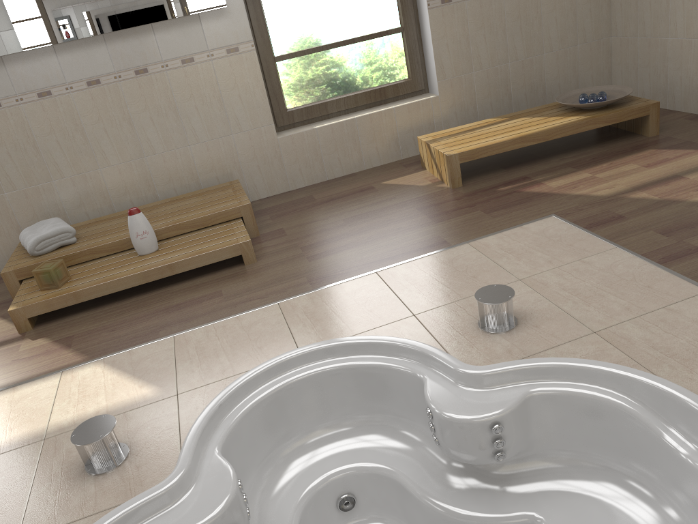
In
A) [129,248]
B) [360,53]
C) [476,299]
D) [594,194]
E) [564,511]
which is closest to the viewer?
[564,511]

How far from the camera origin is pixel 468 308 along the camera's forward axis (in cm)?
249

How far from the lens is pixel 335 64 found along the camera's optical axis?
4.43 m

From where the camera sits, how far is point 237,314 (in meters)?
2.84

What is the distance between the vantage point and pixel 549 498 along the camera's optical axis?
205cm

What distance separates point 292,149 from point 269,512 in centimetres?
276

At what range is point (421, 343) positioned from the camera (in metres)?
2.29

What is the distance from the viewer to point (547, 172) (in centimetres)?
376

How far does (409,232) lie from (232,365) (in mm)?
1327

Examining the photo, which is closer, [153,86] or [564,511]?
[564,511]

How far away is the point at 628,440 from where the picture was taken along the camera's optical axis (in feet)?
6.40

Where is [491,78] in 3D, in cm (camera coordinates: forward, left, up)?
(462, -109, 140)

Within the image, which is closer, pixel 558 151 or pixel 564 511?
pixel 564 511

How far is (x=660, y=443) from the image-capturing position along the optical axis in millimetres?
1843

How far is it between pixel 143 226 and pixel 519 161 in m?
2.44

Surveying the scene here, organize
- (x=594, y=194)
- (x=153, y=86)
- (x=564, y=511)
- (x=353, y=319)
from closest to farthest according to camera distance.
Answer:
(x=564, y=511), (x=353, y=319), (x=594, y=194), (x=153, y=86)

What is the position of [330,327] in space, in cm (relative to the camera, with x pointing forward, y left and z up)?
(258, 8, -28)

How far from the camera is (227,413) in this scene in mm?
2240

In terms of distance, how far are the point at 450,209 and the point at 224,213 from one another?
135 centimetres

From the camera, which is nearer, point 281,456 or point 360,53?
point 281,456

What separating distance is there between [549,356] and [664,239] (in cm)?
102

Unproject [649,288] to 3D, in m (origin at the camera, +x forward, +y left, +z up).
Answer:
(2.36, -1.18, -0.10)

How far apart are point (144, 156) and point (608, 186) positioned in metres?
2.93
